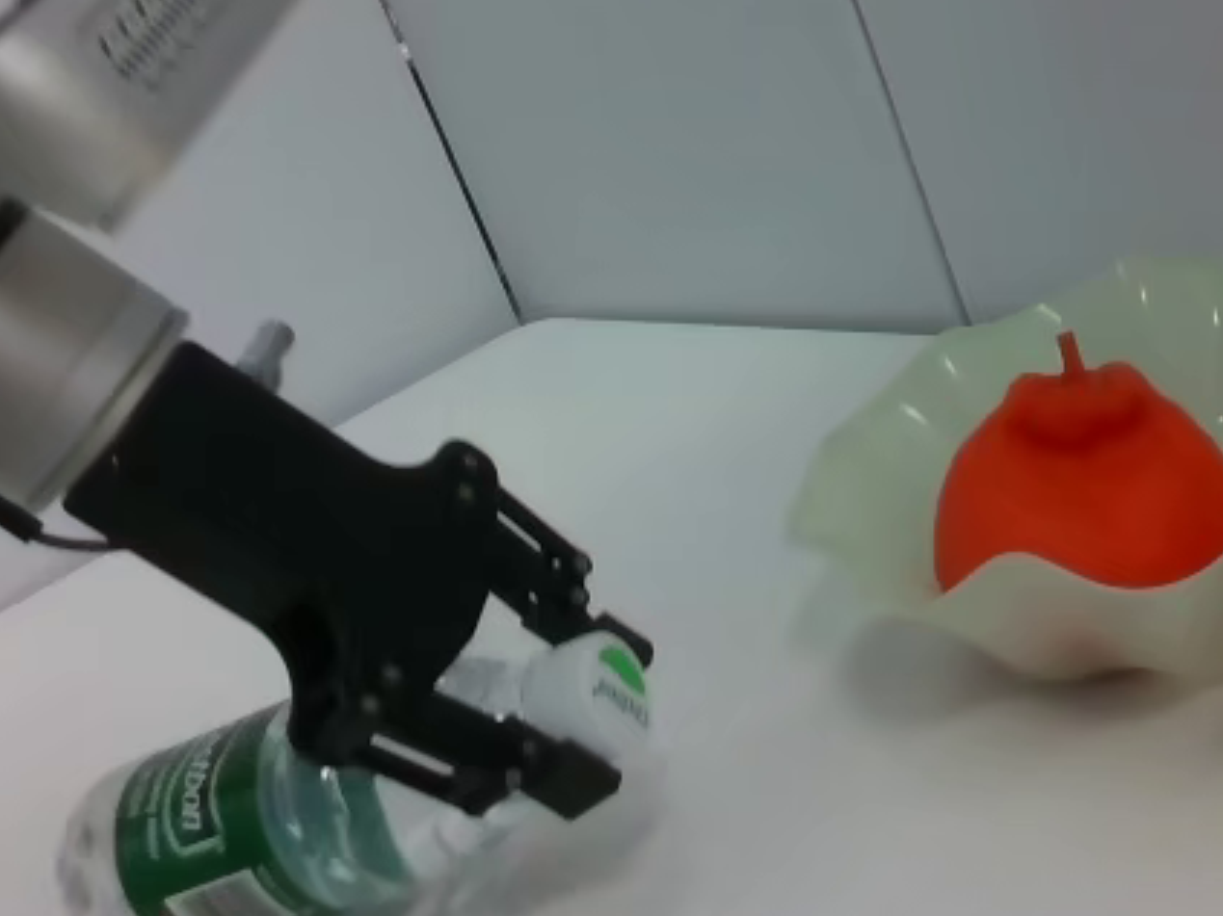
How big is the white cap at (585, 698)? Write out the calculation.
Physical size: about 2.8 cm
Opposite edges: (585, 637), (585, 746)
Size in pixels = 746 - 637 = 109 px
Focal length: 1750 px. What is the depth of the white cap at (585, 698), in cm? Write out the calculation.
Distance from the camera = focal length * physical size / size in pixels = 1750 * 2.8 / 109 = 45.0 cm
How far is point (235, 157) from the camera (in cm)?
99.6
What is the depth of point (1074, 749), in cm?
45.6
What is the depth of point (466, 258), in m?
1.092
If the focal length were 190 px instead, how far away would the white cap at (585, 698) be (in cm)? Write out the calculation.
Distance from the camera = focal length * physical size / size in pixels = 190 * 2.8 / 109 = 4.9 cm
